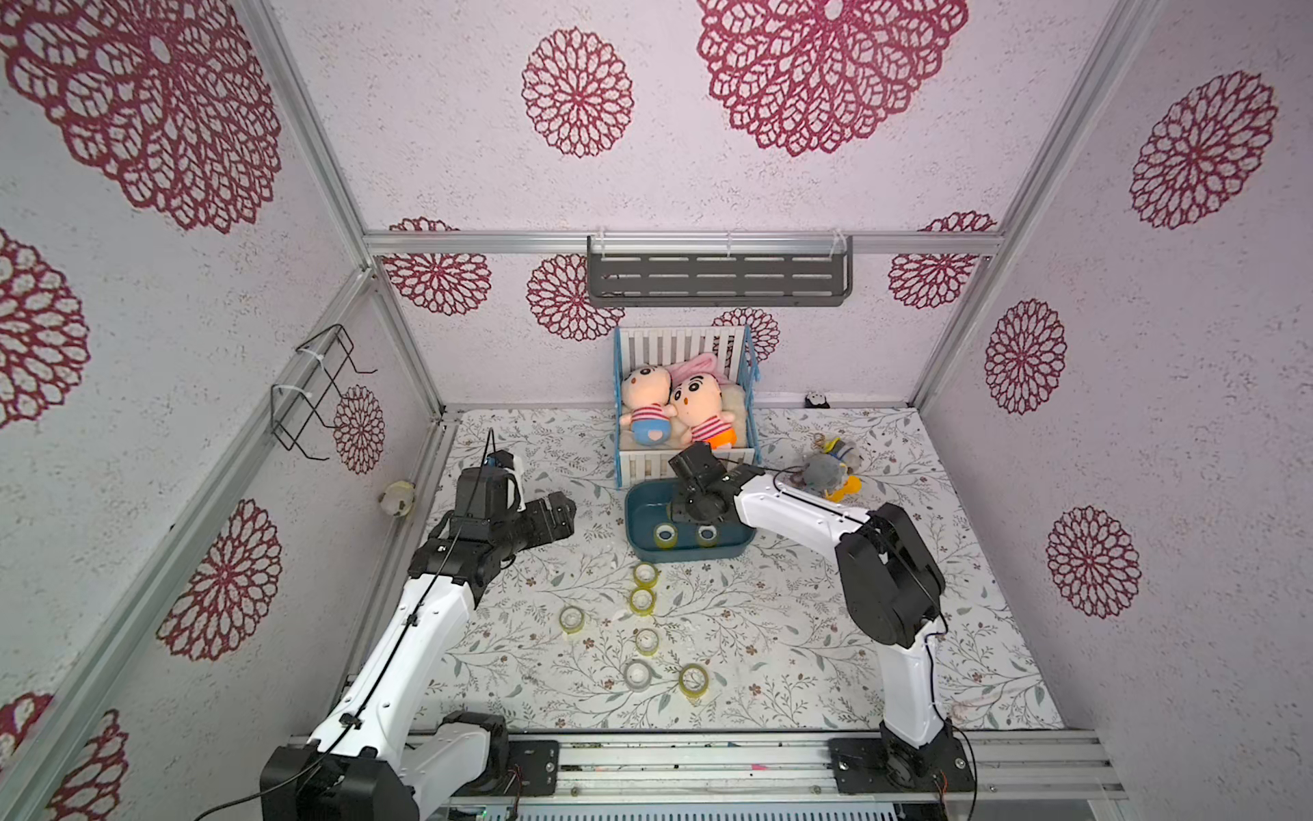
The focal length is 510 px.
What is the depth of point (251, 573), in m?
0.713
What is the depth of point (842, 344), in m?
1.161
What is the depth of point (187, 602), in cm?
61.5
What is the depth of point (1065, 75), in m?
0.773
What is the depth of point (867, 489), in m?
1.087
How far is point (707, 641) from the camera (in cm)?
88.7
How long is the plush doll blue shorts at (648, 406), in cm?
17.6
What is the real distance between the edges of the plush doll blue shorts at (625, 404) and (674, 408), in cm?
11.0
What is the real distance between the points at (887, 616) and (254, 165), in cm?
100.3
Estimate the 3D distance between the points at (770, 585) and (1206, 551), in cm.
58.1
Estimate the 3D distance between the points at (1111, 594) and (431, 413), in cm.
136.6
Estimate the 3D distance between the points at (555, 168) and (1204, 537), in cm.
106.5
